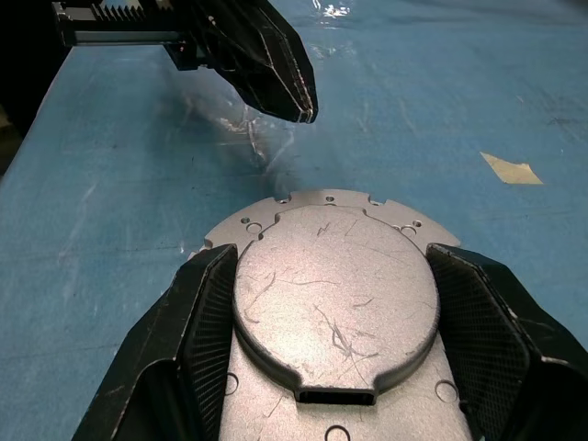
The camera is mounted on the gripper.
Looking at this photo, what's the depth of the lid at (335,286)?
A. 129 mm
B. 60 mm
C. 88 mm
C
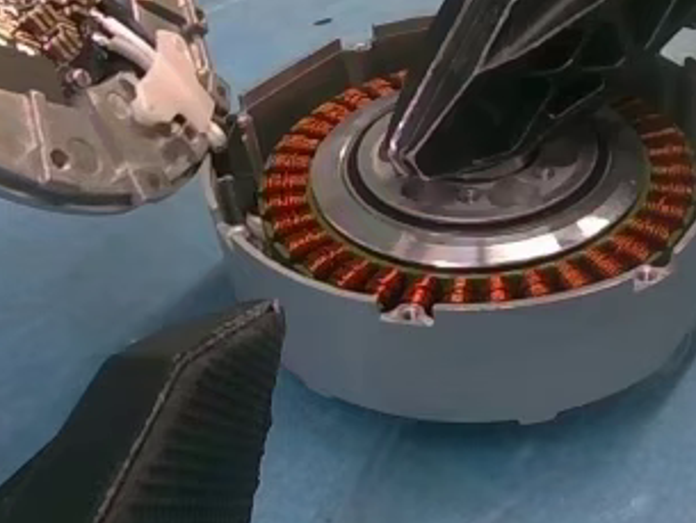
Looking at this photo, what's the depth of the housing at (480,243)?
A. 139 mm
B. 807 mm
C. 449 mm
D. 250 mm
A
